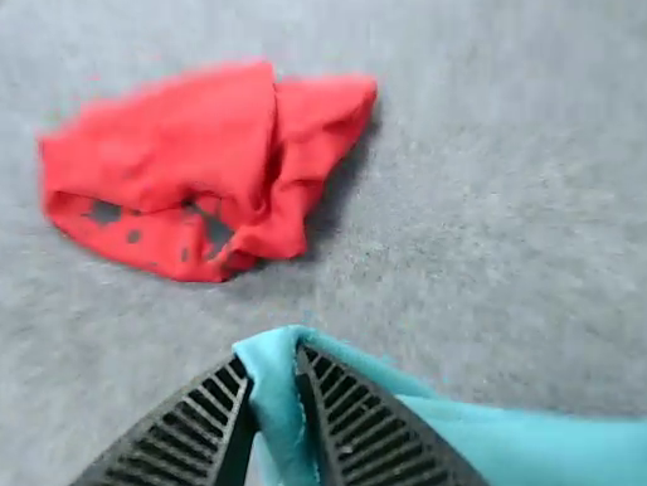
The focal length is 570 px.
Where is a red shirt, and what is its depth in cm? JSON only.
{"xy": [204, 168], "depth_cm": 32.7}
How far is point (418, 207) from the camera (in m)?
0.359
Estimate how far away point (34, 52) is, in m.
0.443
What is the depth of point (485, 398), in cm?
30.9
